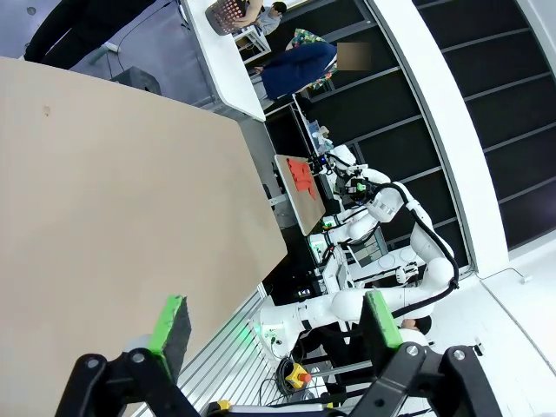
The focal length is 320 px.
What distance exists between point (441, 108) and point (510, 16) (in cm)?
220.6

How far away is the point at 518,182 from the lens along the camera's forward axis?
12.775ft

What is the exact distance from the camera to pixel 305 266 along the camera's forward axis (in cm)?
212.5

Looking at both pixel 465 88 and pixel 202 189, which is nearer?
pixel 202 189

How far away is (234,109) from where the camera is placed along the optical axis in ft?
4.507

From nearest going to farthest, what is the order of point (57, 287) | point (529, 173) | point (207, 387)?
1. point (57, 287)
2. point (207, 387)
3. point (529, 173)

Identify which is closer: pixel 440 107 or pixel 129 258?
pixel 129 258

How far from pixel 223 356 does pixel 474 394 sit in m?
0.904

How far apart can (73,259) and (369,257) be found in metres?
3.227

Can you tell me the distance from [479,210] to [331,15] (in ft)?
12.823

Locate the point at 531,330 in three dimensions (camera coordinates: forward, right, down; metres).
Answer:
(2.440, 2.743, 1.264)

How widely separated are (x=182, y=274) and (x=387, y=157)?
458.3 centimetres

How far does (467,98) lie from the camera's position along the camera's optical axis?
12.754 feet

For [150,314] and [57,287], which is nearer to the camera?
[57,287]

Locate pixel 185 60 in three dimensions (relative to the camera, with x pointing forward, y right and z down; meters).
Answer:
(2.154, -0.706, -1.176)

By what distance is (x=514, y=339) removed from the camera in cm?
251.4

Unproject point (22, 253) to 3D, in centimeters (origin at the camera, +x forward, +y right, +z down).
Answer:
(30.7, -32.7, 5.1)

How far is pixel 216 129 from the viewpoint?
1036 millimetres

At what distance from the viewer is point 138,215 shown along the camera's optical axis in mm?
557

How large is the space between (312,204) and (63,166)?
7.313 feet

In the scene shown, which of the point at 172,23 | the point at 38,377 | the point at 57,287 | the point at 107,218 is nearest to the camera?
the point at 38,377

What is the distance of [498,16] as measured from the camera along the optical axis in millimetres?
3391

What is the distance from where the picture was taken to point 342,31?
4.411 metres
